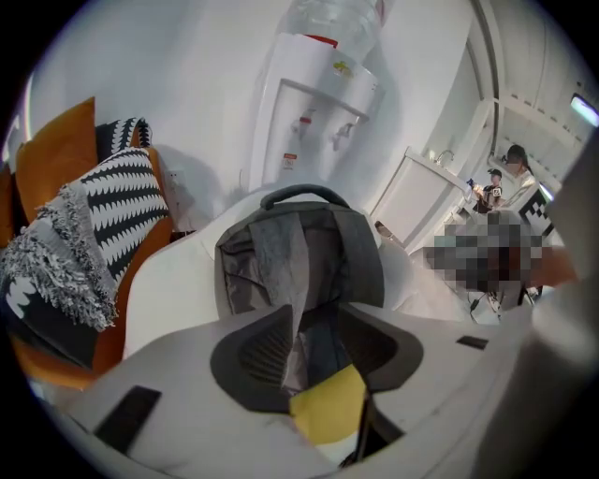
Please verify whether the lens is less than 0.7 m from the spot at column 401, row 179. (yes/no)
No

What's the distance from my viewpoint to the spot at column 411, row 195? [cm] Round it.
Roughly 86 cm from the viewpoint.

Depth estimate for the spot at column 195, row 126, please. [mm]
Somewhere near 343 mm.

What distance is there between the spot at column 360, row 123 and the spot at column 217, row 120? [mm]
roughly 476 mm

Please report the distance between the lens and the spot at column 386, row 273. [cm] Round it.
The spot at column 386, row 273 sits about 40 cm away.

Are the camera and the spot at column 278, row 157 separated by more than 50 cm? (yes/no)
No

